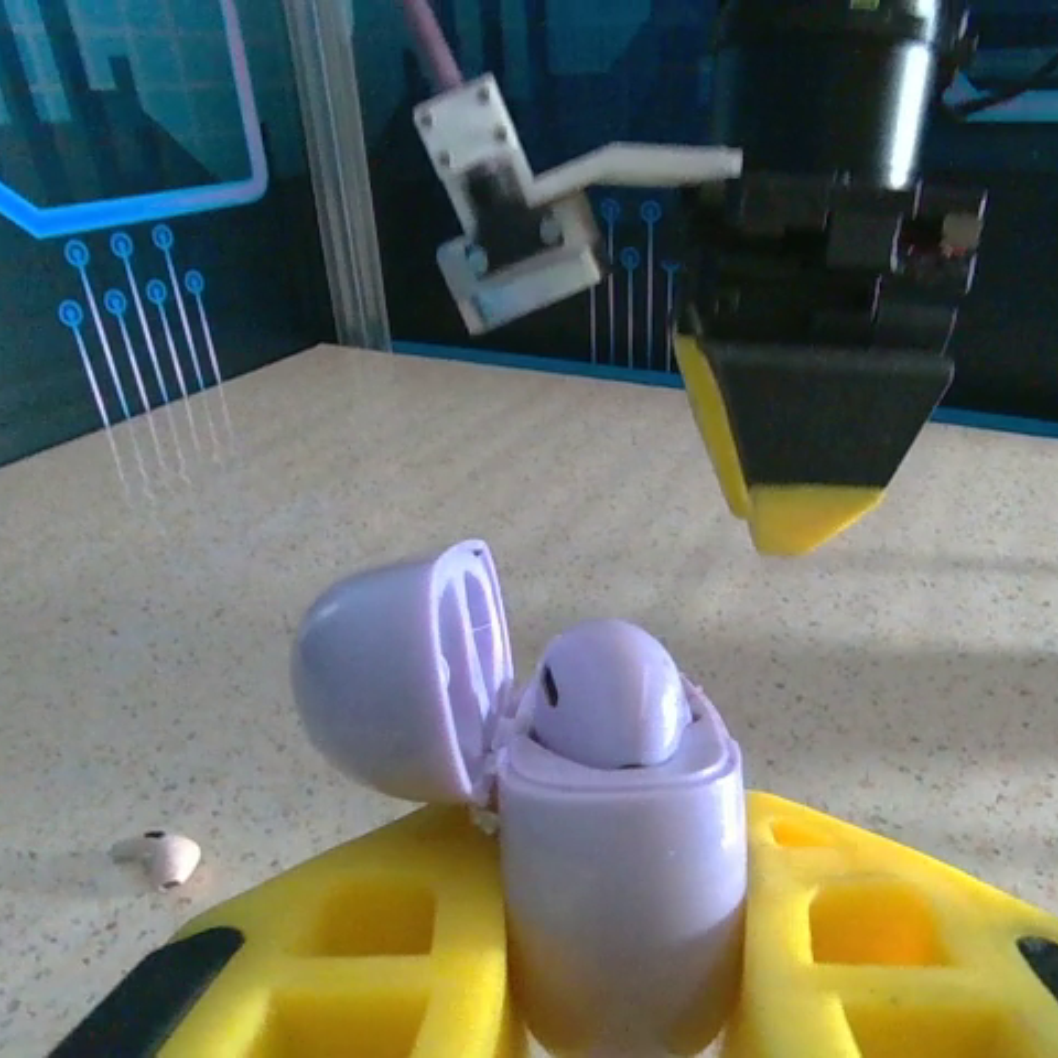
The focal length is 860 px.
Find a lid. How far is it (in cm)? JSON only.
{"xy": [402, 660], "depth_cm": 6.3}
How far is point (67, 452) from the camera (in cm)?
60.3
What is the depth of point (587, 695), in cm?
6.6
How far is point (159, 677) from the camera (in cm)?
37.2
